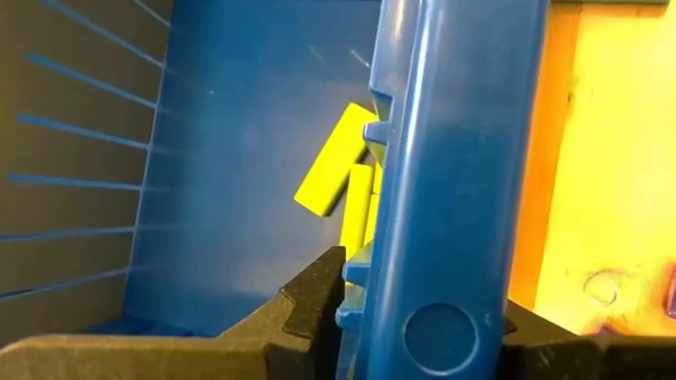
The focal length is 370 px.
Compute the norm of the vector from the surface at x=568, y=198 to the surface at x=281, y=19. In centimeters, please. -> 24.9
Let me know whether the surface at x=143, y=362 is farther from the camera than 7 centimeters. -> Nope
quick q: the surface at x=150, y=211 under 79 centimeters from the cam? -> Yep
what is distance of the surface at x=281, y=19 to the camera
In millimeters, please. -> 304
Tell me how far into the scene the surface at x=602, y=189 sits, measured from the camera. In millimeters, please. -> 180
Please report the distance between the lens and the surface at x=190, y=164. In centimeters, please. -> 31.6
